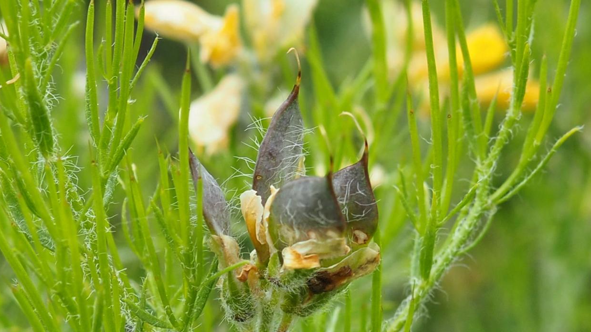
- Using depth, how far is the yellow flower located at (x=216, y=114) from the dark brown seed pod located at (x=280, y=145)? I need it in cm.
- approx. 4.0 cm
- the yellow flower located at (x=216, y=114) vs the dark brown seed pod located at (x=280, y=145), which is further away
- the yellow flower
